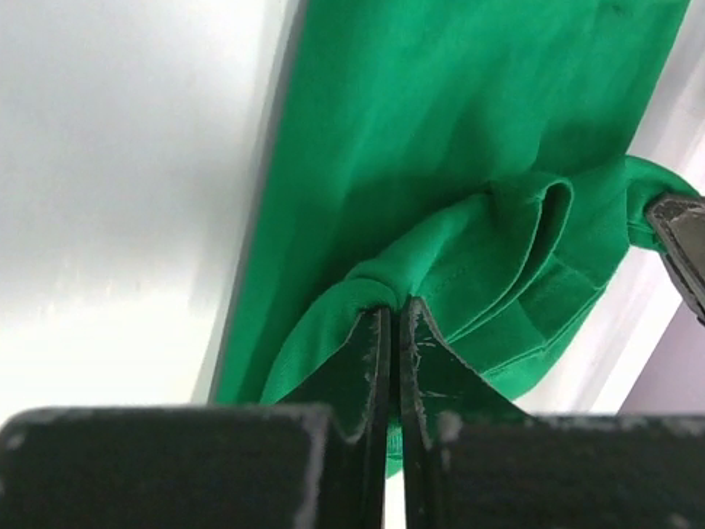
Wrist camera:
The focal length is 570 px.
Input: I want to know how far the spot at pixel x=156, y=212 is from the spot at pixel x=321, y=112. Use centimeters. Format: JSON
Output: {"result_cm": 4.7}
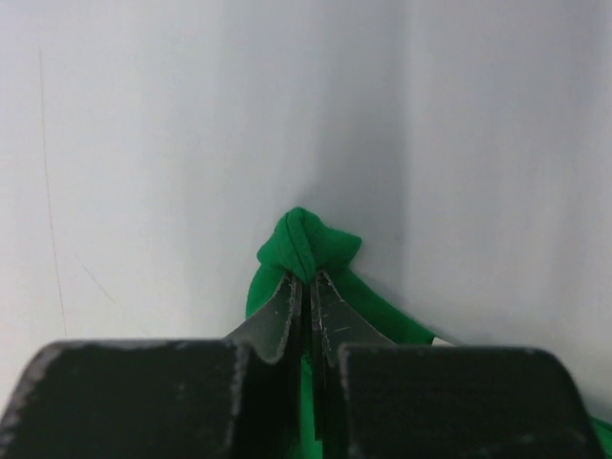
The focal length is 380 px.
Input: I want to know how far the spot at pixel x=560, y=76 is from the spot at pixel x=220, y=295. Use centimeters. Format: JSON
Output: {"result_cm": 15.6}
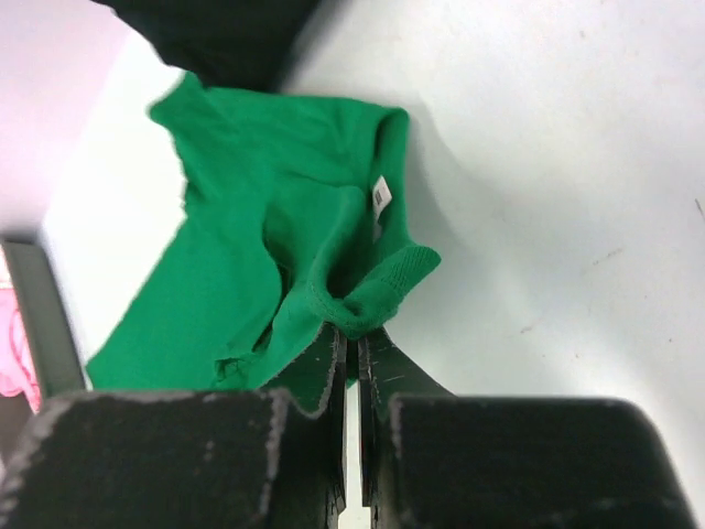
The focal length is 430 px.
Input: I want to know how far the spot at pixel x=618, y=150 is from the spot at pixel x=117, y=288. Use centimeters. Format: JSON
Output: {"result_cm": 59.1}
